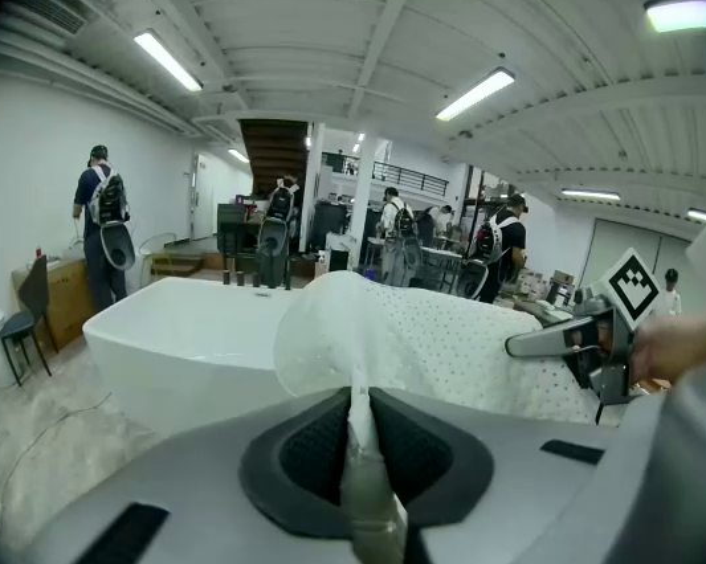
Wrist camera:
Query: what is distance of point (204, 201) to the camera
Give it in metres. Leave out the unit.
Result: 4.09
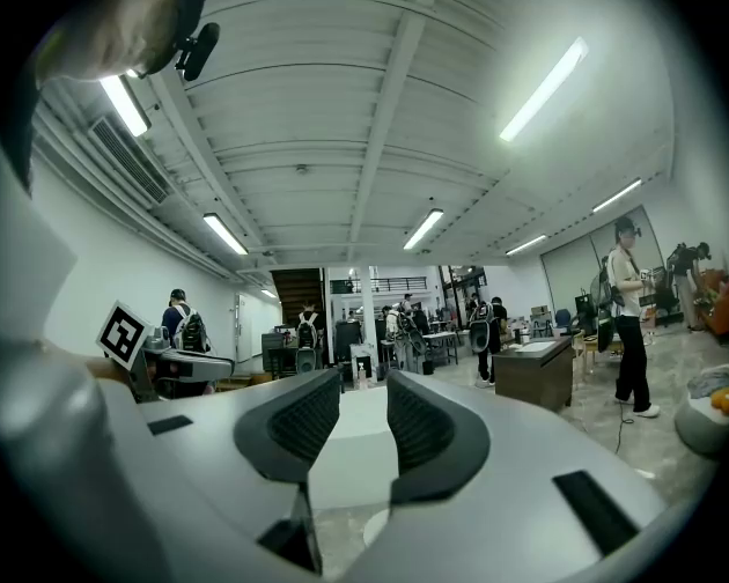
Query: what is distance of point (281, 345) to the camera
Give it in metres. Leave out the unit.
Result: 3.46
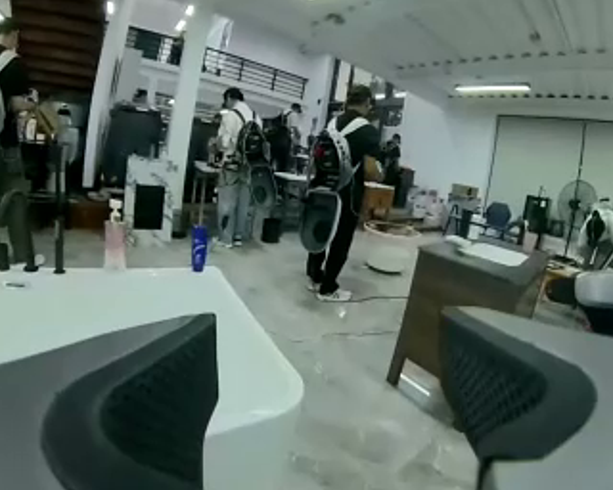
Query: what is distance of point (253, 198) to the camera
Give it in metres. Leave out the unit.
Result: 2.88
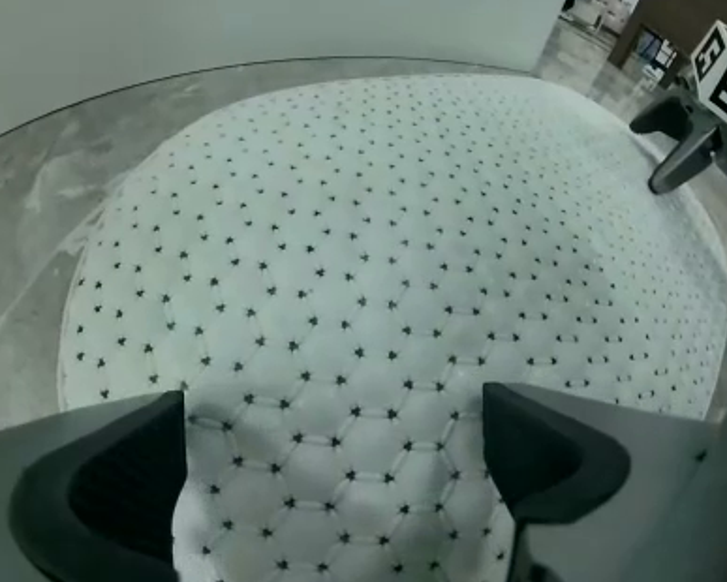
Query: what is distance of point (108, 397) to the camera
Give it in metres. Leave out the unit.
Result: 0.09
